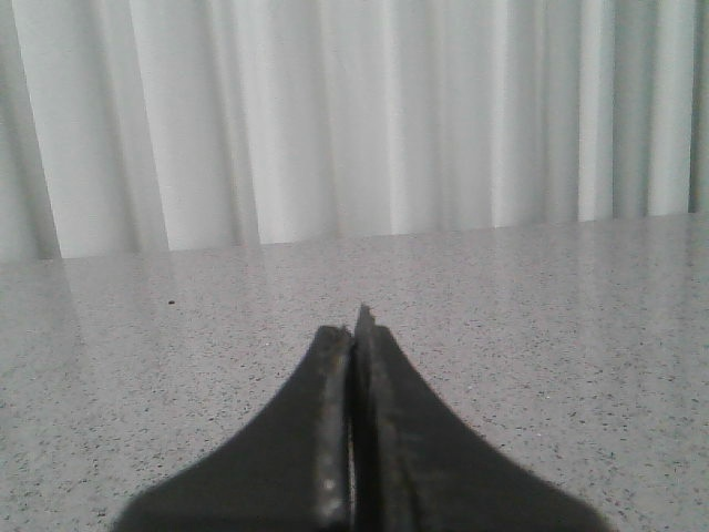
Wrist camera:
In the actual world, the spot at pixel (422, 243) is how far from the spot at pixel (629, 463)? I need it in metres.
Roughly 0.431 meters in a straight line.
In the actual world, the spot at pixel (126, 202) is how far from the spot at pixel (589, 460)? I need it in metres.
Roughly 0.643 meters in a straight line.
In the actual world, the spot at pixel (76, 459) is how far from the spot at pixel (213, 255)? I need it in metres.
Roughly 0.416 meters in a straight line.
I want to know how far the spot at pixel (589, 460) is from the camera. I need it in metres.
I'd say 0.260 meters.
Tell me if the spot at pixel (213, 255) is nearer to the camera than 1.1 meters.
yes
How much distance separates the camera from the spot at pixel (126, 202)? I need it in metres.
I'd say 0.726 meters.
